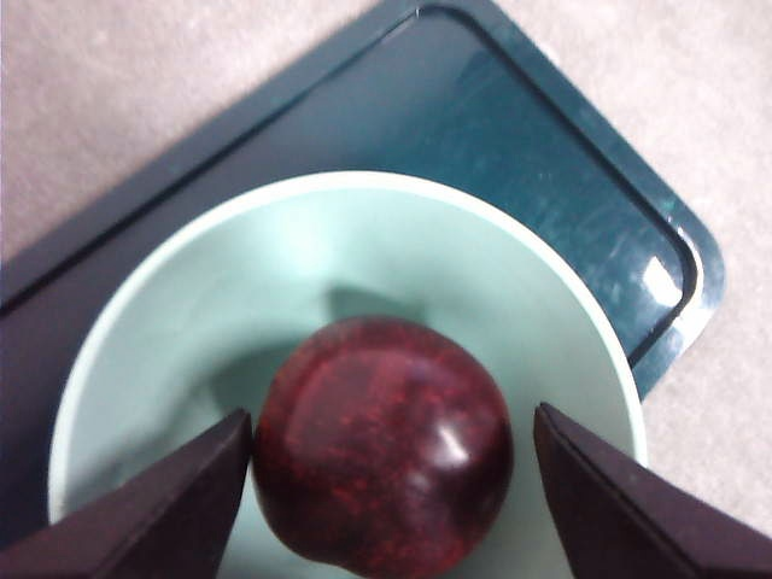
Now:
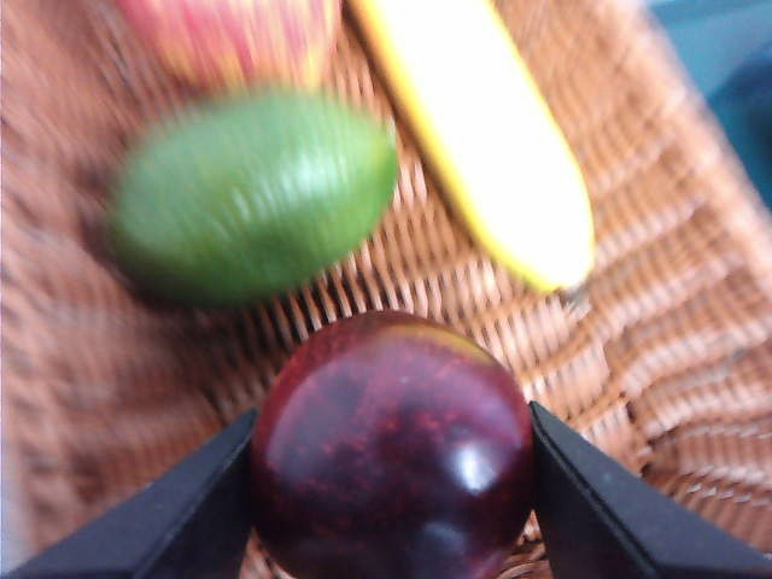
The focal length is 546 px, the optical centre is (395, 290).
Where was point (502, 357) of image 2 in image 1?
out of view
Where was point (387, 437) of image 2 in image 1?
moved
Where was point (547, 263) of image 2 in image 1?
out of view
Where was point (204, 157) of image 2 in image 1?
out of view
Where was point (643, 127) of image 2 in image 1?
out of view
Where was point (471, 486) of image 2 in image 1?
moved
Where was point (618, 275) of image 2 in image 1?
out of view
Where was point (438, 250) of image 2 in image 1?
out of view
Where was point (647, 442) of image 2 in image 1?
out of view
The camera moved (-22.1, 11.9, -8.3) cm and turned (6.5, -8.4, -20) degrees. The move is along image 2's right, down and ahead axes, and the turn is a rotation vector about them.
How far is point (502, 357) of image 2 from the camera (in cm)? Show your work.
Same point in image 1: out of view, so can't triangulate
Depth ≈ 18.9 cm
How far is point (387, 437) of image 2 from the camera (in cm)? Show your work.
Same point in image 1: it moved, so can't triangulate
Depth ≈ 9.0 cm
